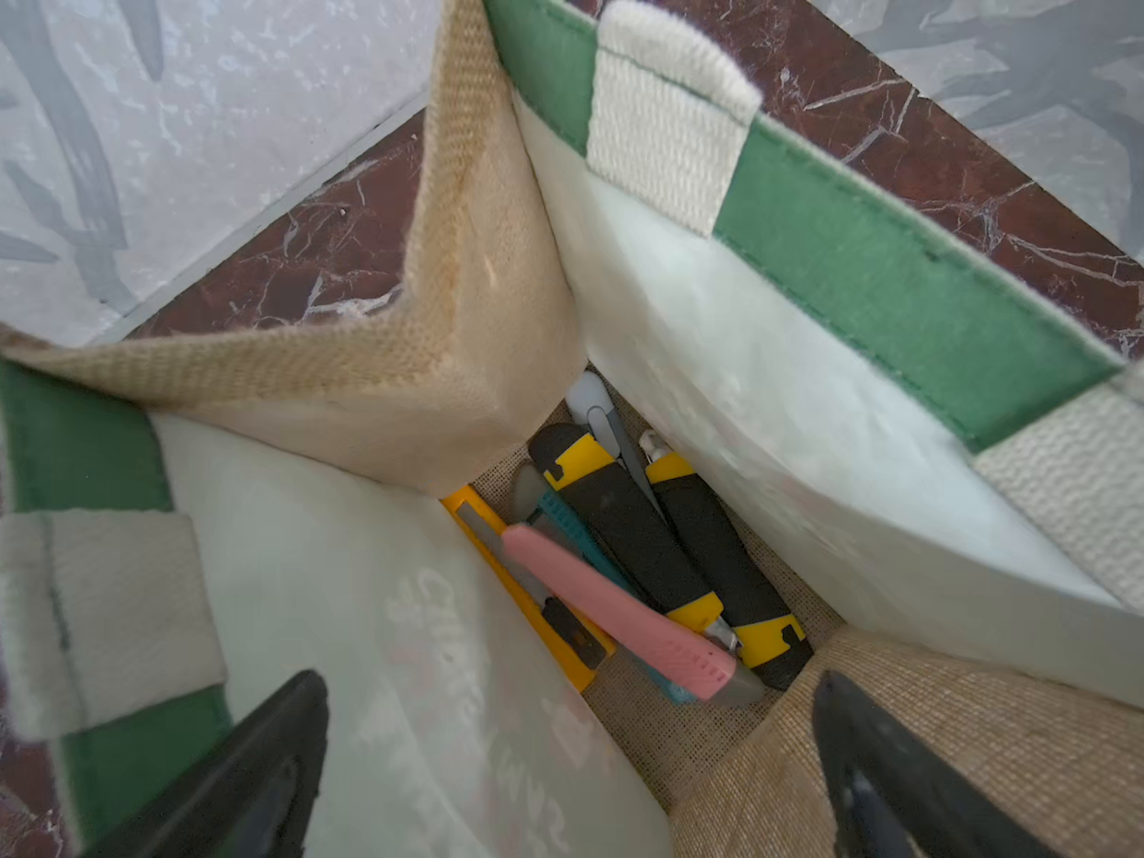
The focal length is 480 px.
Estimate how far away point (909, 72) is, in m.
0.427
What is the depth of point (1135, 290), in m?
0.329
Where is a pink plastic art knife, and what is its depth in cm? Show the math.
Location: (680, 653)
Opposite edges: (502, 539), (753, 701)
Size in the image = sqrt((753 - 502)^2 + (701 - 539)^2) = 299 px
Physical size ≈ 16.3 cm
Distance = focal length * physical size / size in the image = 480 * 16.3 / 299 = 26.2 cm
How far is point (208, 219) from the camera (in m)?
0.372
